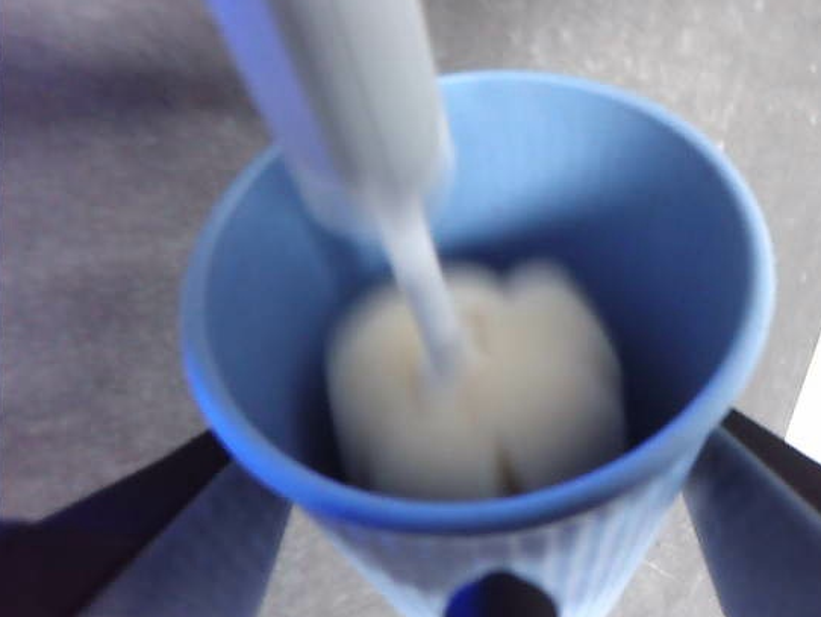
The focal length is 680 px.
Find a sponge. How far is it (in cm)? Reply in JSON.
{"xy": [480, 379], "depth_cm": 10.7}
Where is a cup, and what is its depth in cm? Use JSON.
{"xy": [493, 176], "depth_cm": 12.4}
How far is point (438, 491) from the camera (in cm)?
9.2
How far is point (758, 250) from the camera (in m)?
0.086
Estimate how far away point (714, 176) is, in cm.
9.6
